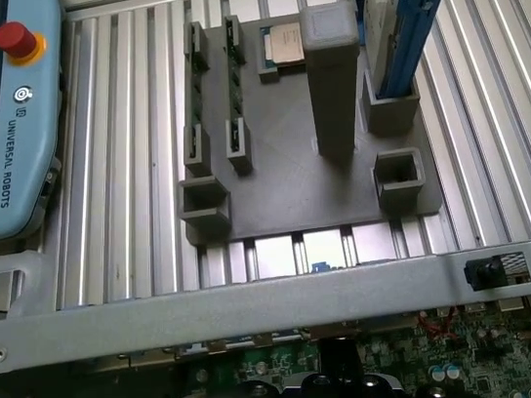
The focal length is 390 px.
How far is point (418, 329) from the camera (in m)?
0.259
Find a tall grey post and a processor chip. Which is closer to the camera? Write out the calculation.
Tall grey post: at (332, 77), depth: about 22.2 cm
Processor chip: at (282, 44), depth: about 34.9 cm
Comparison: 22.2 < 34.9
Answer: tall grey post
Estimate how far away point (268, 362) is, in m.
0.262
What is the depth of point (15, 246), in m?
0.322
